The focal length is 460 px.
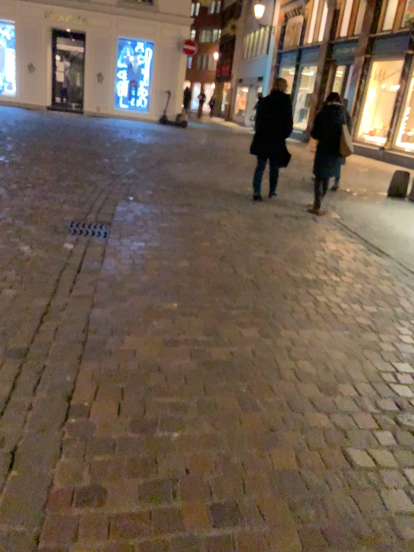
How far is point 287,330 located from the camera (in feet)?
9.37

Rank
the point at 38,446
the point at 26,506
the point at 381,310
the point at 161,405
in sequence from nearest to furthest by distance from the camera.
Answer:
the point at 26,506 → the point at 38,446 → the point at 161,405 → the point at 381,310

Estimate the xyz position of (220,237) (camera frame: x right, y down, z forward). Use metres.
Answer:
(0.13, -0.32, 4.52)

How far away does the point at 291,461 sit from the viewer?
1795mm

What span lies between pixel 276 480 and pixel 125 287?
1.85 meters

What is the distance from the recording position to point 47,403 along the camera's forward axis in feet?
6.56

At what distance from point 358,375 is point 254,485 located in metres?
1.04

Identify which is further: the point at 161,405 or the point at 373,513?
the point at 161,405

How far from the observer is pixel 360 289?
12.1 feet

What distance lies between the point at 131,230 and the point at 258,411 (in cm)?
275

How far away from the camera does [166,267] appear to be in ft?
11.9

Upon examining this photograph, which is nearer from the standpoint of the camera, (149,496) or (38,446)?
(149,496)

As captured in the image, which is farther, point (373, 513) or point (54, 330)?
point (54, 330)

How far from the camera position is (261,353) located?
2557mm

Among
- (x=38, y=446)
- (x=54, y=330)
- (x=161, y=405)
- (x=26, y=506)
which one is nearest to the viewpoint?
(x=26, y=506)

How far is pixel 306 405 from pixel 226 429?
1.44 ft

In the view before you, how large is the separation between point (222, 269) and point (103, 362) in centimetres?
160

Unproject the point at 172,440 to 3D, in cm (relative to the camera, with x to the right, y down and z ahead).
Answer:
(-14, 68, 185)

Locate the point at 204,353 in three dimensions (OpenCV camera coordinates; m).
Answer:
(-0.01, 0.45, 2.50)

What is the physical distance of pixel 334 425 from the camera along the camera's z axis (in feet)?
6.71

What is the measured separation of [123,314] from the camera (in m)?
2.83

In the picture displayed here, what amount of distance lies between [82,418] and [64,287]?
137cm

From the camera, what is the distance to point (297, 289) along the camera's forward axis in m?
3.51
